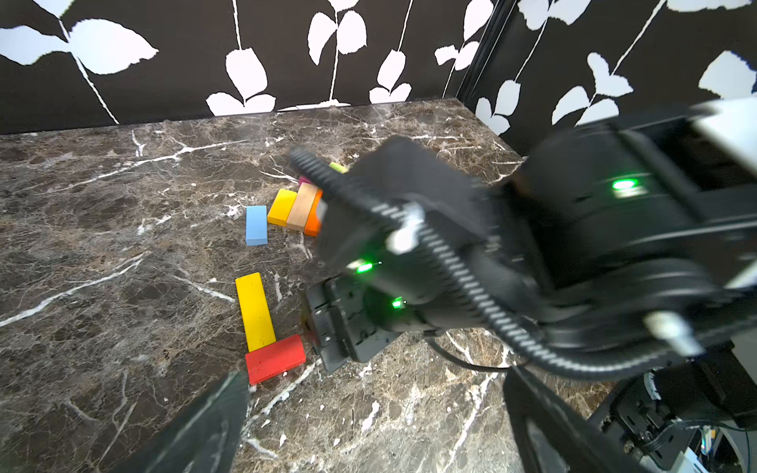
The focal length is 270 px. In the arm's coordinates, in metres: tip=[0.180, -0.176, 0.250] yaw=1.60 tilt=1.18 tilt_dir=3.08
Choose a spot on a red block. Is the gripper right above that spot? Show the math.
Red block: at (274, 358)
Spot straight below the gripper: (321, 438)
Gap right in the picture: about -0.061 m
Gap up in the picture: about 0.064 m
Picture right, in the arm's axes = (cos(yaw), sin(yaw)) = (cos(1.60), sin(1.60)) = (-0.029, 1.000)
Picture up, in the arm's axes = (-sin(yaw), cos(yaw)) = (-1.000, -0.029)
Move = gap right * picture right + gap up * picture up = -0.061 * (-0.029, 1.000) + 0.064 * (-1.000, -0.029) = (-0.062, -0.063) m
Goal = tip + move = (0.180, -0.176) + (-0.062, -0.063) = (0.118, -0.239) m
Distance to move = sqrt((-0.062)^2 + (-0.063)^2) = 0.088 m
Lined up (within 0.02 m)? 0.088 >= 0.02, so no
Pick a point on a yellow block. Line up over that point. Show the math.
Yellow block: at (256, 316)
Spot straight below the gripper: (321, 438)
Gap right in the picture: about -0.092 m
Gap up in the picture: about 0.108 m
Picture right, in the arm's axes = (cos(yaw), sin(yaw)) = (cos(1.60), sin(1.60)) = (-0.029, 1.000)
Picture up, in the arm's axes = (-sin(yaw), cos(yaw)) = (-1.000, -0.029)
Move = gap right * picture right + gap up * picture up = -0.092 * (-0.029, 1.000) + 0.108 * (-1.000, -0.029) = (-0.105, -0.095) m
Goal = tip + move = (0.180, -0.176) + (-0.105, -0.095) = (0.075, -0.271) m
Distance to move = sqrt((-0.105)^2 + (-0.095)^2) = 0.142 m
Lined up before moving (within 0.02 m)? 0.142 >= 0.02, so no
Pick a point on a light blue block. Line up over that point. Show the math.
Light blue block: at (256, 237)
Spot straight below the gripper: (321, 438)
Gap right in the picture: about -0.121 m
Gap up in the picture: about 0.214 m
Picture right, in the arm's axes = (cos(yaw), sin(yaw)) = (cos(1.60), sin(1.60)) = (-0.029, 1.000)
Picture up, in the arm's axes = (-sin(yaw), cos(yaw)) = (-1.000, -0.029)
Move = gap right * picture right + gap up * picture up = -0.121 * (-0.029, 1.000) + 0.214 * (-1.000, -0.029) = (-0.210, -0.127) m
Goal = tip + move = (0.180, -0.176) + (-0.210, -0.127) = (-0.030, -0.303) m
Distance to move = sqrt((-0.210)^2 + (-0.127)^2) = 0.245 m
Lined up before moving (within 0.02 m)? 0.245 >= 0.02, so no
